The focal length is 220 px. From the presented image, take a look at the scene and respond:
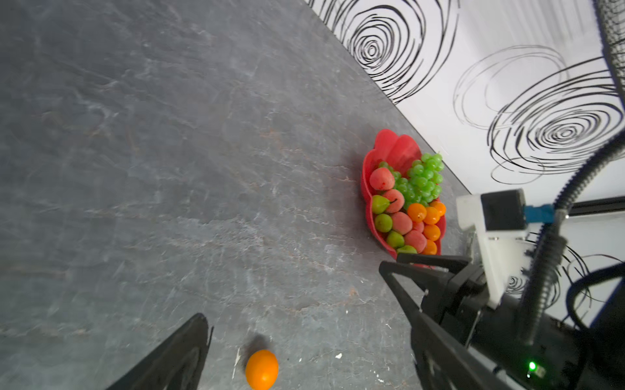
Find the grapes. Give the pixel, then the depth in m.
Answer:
[423,179], 0.417 m

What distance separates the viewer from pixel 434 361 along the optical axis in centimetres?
7.8

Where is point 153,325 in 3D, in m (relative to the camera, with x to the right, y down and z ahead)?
(-0.141, 0.109, 0.197)

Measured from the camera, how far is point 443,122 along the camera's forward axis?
0.594m

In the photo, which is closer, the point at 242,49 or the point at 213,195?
the point at 213,195

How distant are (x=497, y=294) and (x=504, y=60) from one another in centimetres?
50.1

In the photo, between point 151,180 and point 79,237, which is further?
point 151,180

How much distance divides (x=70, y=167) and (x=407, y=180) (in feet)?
1.535

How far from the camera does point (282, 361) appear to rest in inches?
10.14

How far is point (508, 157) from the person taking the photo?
62.2 centimetres

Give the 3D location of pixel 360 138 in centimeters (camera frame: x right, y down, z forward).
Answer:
(9.9, -10.9, 43.3)

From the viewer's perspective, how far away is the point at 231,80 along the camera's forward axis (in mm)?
294

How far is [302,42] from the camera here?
0.393 meters

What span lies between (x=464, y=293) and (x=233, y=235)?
0.782 feet

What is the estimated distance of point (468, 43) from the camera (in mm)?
447

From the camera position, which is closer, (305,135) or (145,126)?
(145,126)

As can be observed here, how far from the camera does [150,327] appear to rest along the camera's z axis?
19.6 cm
